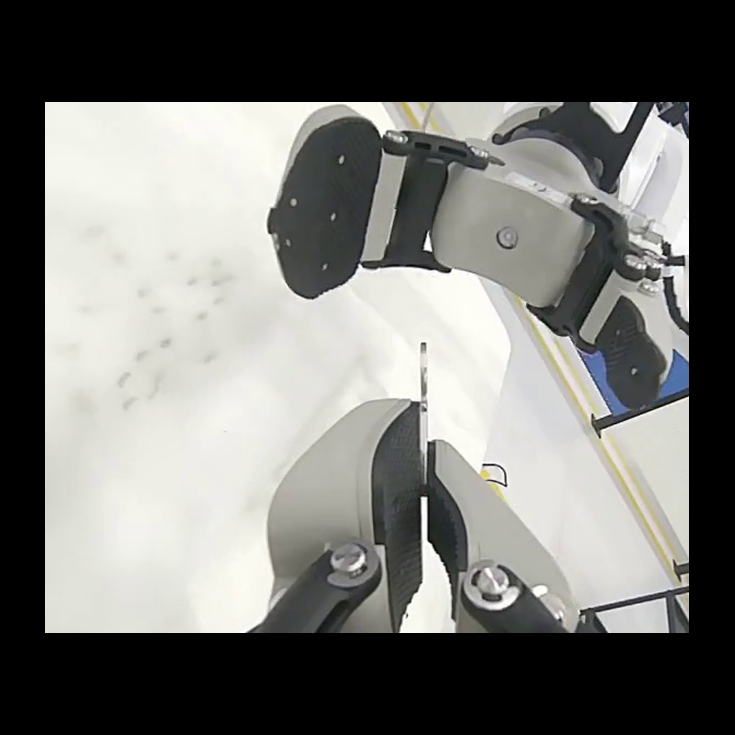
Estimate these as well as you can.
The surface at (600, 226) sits 19 cm from the camera.
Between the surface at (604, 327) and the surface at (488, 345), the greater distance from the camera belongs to the surface at (488, 345).
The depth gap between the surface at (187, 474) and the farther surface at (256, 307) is 8 cm.
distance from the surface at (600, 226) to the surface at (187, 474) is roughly 19 cm
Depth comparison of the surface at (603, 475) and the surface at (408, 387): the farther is the surface at (603, 475).
